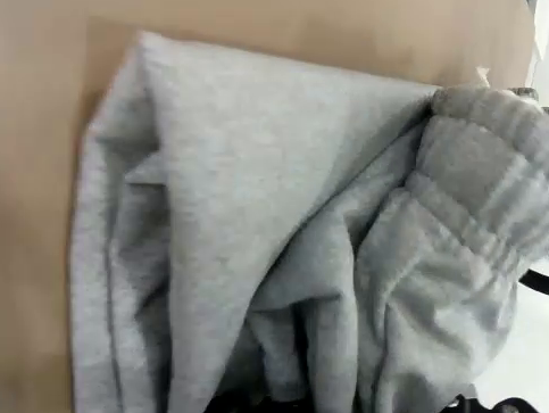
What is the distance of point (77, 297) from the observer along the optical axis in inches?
2.84

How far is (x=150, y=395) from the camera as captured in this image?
0.285 feet

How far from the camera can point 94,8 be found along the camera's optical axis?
55mm

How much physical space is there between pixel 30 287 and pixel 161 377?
3.8 cm

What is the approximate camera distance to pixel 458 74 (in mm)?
232

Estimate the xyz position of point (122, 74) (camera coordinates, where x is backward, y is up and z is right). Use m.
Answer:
(-0.064, 0.022, -0.026)

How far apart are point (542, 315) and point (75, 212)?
1.981 m

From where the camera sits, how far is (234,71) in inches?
3.09

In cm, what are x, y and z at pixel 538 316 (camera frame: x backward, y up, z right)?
(-154.5, -50.0, 118.7)

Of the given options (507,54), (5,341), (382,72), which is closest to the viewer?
(5,341)

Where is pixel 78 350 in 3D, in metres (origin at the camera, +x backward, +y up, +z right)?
(-0.076, -0.030, -0.041)

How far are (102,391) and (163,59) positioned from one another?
74 millimetres

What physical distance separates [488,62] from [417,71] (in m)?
0.174

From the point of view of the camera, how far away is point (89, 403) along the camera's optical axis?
0.082 metres

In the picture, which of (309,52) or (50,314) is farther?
(309,52)

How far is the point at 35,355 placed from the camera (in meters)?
0.068

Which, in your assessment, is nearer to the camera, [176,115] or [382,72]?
[176,115]

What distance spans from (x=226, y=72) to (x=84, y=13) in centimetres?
3.1

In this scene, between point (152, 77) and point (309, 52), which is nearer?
point (152, 77)

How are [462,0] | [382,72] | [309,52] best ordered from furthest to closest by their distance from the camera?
[462,0] > [382,72] > [309,52]

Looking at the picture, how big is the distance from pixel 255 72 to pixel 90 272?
5.1 cm

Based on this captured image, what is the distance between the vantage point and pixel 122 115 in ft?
0.223

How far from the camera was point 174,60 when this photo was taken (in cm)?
6.8
